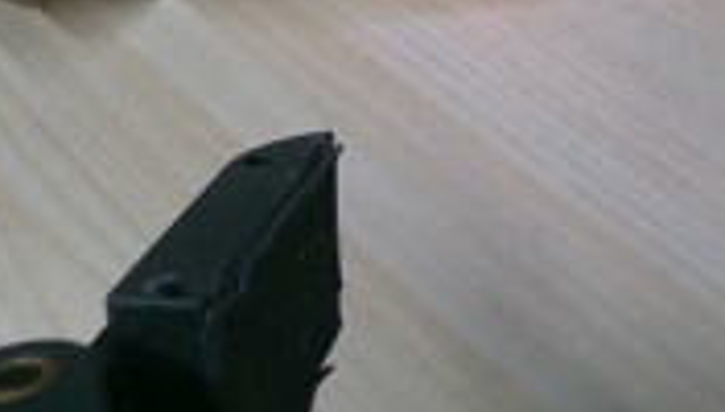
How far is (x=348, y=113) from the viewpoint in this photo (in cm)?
16.4

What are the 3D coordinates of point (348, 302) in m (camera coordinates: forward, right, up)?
(0.148, -0.002, -0.015)

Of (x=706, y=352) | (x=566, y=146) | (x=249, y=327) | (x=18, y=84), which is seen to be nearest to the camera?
(x=249, y=327)

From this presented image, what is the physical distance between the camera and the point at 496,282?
141 mm

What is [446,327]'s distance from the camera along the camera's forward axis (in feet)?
0.462

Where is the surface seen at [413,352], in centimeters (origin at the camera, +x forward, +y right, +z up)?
(14.1, 0.9, -2.2)

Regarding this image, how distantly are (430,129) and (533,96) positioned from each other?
0.019 meters

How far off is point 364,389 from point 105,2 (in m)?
0.104

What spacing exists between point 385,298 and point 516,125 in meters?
0.037

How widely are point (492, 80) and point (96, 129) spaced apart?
7.7cm

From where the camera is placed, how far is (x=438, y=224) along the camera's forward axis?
0.148 meters

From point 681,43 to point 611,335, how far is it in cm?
5.3

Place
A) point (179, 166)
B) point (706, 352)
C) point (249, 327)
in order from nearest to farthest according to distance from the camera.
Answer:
point (249, 327) → point (706, 352) → point (179, 166)

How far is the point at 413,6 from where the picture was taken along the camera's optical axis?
6.67 inches

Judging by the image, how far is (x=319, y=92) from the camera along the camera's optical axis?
0.168m

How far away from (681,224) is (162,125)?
0.097 metres

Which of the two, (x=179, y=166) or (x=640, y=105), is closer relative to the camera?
(x=640, y=105)

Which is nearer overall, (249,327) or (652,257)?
(249,327)

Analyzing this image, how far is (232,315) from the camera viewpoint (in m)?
0.071

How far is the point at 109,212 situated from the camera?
0.171 meters

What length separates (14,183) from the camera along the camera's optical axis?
7.13 inches

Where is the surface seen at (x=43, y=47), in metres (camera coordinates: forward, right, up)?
(0.195, -0.064, 0.033)
